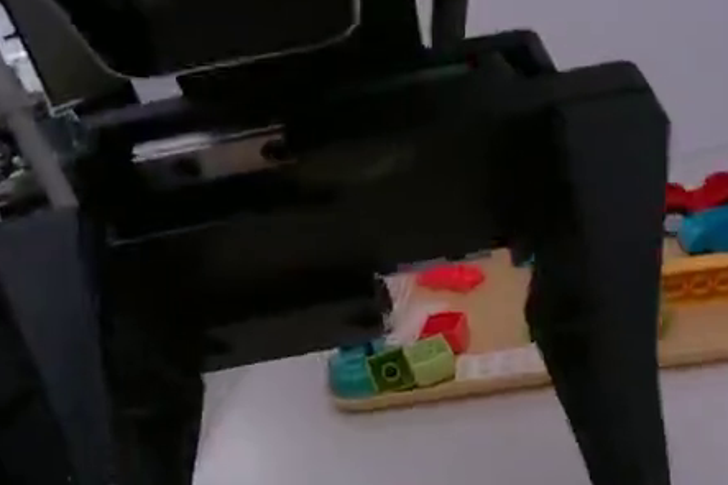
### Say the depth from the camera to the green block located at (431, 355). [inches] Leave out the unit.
19.1

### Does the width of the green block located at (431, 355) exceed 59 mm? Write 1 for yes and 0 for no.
0

